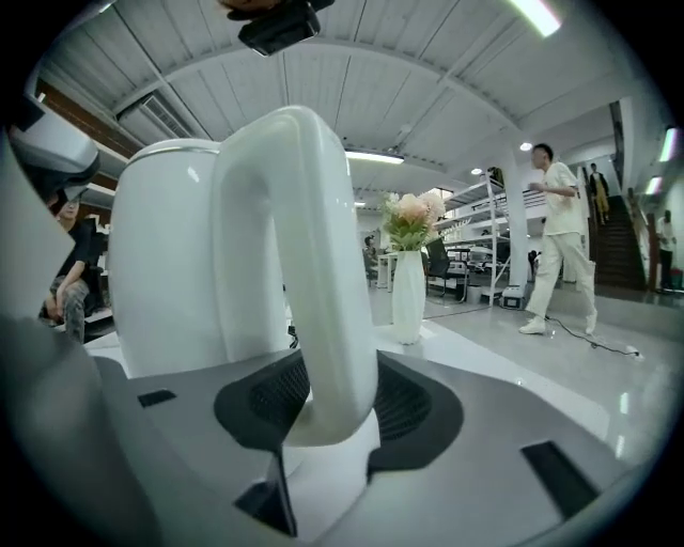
Prompt: In this photo, does point 359,129 lie less than 4 metres from the point the shot was taken from? Write 1 for yes and 0 for no.
Response: 1

Prompt: Checking: how far is point 417,322 from my camera right now (meters)? Just the number.
Response: 0.33

Prompt: Say how far point 461,322 is from point 429,163. In meters, please. Just the number.
Response: 3.40

Prompt: Please report the distance between the lens and point 429,163. In meters, please. Just the number.
Response: 2.95

Prompt: How far does the camera sit from point 346,140 (meters)? Just the number.
Response: 2.50

